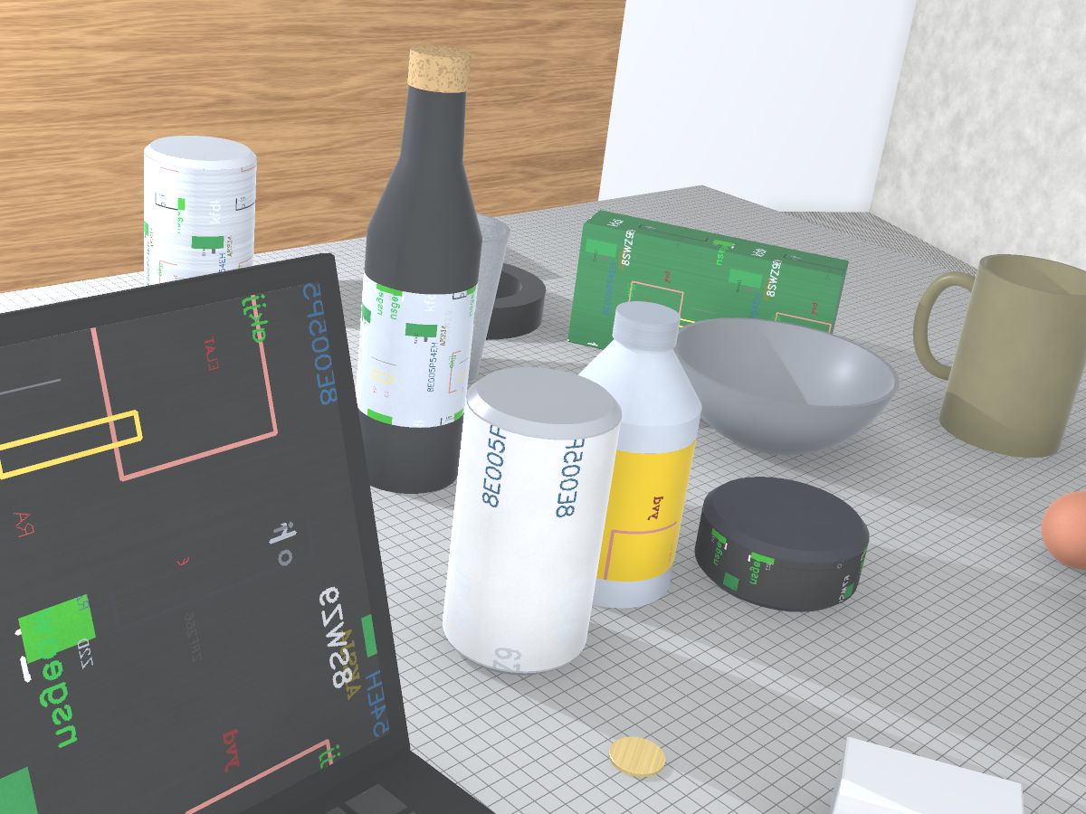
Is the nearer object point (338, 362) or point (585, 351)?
point (338, 362)

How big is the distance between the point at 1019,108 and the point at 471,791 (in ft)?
13.255

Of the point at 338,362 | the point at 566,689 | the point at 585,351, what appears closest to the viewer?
the point at 338,362

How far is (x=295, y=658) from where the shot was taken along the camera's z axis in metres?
0.471

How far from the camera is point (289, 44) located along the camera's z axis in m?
1.184

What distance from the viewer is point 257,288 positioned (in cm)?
45.3

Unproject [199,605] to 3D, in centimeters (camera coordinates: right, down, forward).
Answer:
(-11.4, 6.6, 44.1)

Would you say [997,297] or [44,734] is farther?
[997,297]

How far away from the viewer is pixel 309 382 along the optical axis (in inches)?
18.50

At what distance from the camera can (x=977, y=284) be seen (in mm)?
861

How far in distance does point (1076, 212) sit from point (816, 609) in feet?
11.888

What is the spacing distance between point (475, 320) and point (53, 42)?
448 mm

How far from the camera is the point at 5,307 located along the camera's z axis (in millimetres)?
892

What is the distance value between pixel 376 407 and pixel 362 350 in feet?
0.102

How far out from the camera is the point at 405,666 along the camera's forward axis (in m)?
0.580

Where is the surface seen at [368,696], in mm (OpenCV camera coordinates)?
(-65, 108, 497)

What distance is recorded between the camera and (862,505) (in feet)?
2.545

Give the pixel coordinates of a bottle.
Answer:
(421,288)

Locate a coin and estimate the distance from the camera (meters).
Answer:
(637, 756), 0.539 meters
